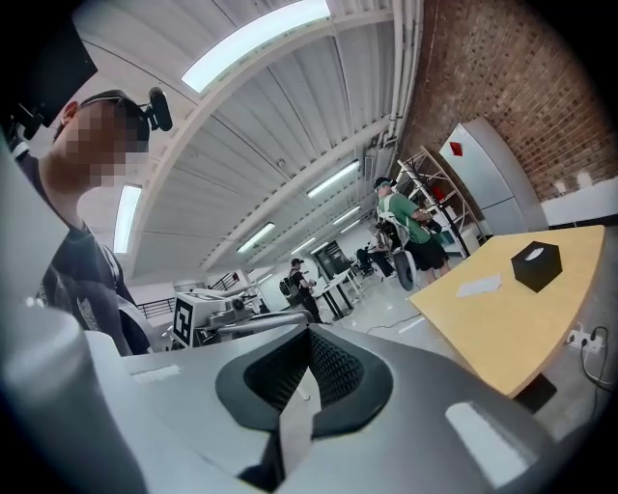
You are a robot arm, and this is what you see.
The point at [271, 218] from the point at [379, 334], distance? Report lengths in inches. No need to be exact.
approx. 128 in
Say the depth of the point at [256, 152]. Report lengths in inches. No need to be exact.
approx. 70 in
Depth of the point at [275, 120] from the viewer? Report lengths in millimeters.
approx. 1453 mm
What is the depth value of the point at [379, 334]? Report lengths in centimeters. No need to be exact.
approx. 169 cm
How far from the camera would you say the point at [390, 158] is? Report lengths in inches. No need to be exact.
approx. 119 in
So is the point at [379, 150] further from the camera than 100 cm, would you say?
yes
